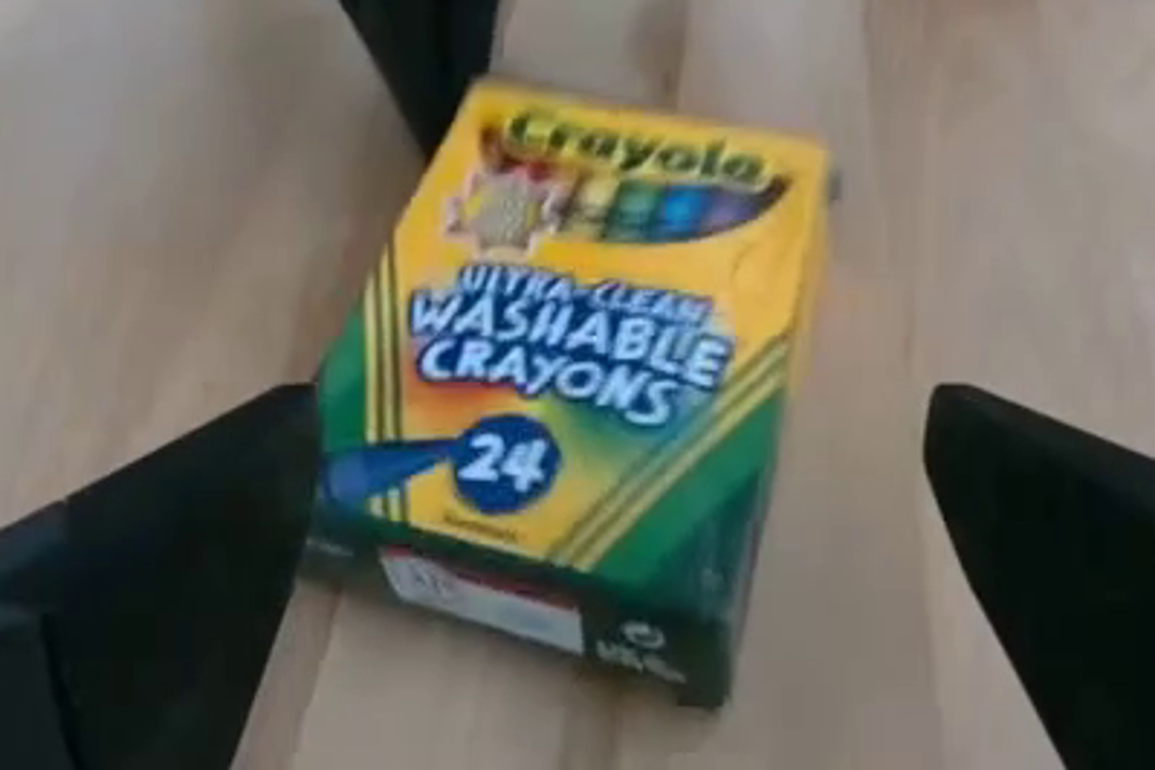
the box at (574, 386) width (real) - 7.2 centimeters
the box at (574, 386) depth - 14.5 centimeters
